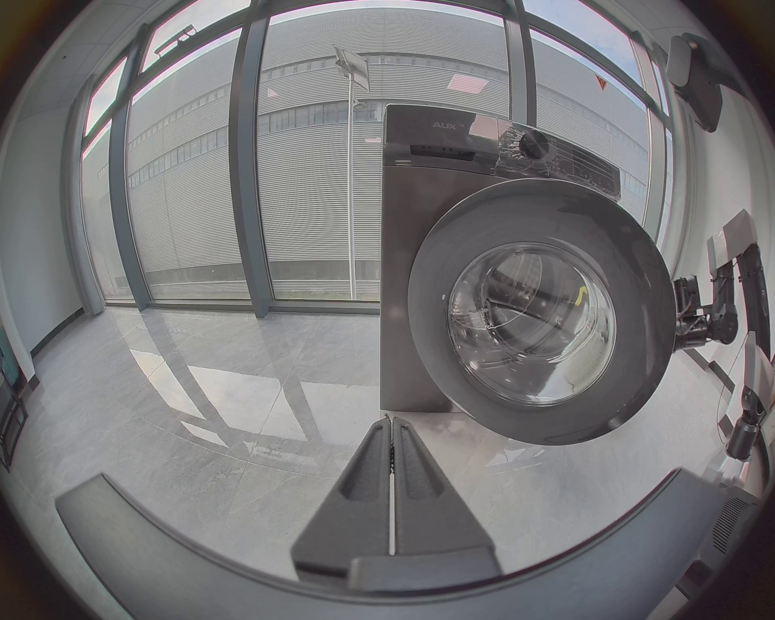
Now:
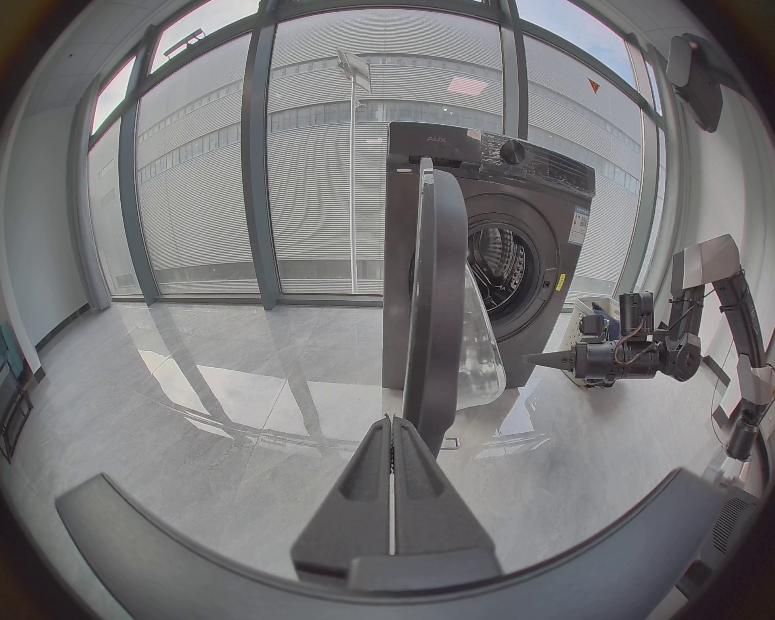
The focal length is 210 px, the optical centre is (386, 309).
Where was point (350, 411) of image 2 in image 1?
[345, 436]
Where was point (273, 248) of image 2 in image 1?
[264, 252]
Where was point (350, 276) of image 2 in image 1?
[349, 277]
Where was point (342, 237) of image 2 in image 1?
[339, 239]
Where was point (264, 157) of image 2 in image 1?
[255, 155]
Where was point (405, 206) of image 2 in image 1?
[406, 207]
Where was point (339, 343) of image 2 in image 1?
[334, 356]
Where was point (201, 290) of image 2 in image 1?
[193, 295]
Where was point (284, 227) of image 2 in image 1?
[276, 230]
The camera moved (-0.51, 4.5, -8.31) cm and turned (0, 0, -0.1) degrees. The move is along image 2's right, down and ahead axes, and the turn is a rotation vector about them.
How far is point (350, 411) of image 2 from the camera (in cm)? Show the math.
Same point in image 1: (345, 436)
Lens distortion: too large to triangulate
Depth by eye ≈ 67.9 cm
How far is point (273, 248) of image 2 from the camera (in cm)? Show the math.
Same point in image 1: (264, 252)
Lens distortion: too large to triangulate
Depth by eye ≈ 124.3 cm
